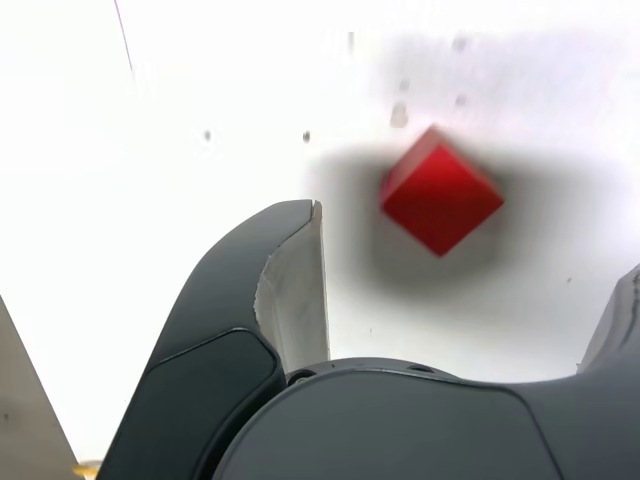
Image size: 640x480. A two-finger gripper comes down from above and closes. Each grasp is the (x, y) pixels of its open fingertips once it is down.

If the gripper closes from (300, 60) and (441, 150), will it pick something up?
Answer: No

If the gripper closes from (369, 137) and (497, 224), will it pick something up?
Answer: Yes

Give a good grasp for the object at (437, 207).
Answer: [[362, 161], [499, 212]]

